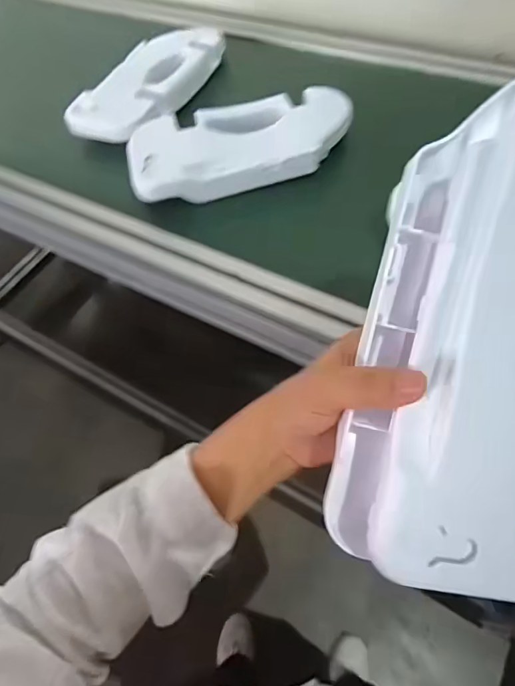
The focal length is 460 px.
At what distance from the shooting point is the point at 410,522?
0.712ft

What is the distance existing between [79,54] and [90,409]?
3.918 feet

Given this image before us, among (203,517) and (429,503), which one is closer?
(429,503)

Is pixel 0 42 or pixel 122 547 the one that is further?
pixel 0 42

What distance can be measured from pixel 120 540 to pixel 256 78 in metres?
0.656

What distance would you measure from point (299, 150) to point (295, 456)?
0.368 meters

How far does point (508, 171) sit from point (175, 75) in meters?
0.571

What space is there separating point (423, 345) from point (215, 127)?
441mm

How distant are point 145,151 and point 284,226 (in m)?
0.258

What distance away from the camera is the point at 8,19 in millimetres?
1360

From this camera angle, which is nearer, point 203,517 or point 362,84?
point 203,517

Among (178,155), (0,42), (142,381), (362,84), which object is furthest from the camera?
(142,381)

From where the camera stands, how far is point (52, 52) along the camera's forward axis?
146.0cm

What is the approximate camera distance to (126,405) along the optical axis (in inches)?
65.97

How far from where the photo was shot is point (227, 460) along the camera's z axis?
28.4cm

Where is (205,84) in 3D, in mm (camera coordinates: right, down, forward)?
(-76, -380, 671)

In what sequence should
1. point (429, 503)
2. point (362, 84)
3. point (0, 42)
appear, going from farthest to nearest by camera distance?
point (0, 42), point (362, 84), point (429, 503)

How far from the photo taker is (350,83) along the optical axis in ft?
2.124

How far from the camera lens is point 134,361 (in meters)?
2.018

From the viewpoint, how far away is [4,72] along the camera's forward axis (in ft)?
4.636

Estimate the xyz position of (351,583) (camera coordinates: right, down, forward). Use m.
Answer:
(0.271, 0.693, 1.313)

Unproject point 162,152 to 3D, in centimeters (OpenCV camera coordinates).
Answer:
(-11.0, -22.0, 52.7)

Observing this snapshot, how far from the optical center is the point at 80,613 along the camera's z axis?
0.894 feet
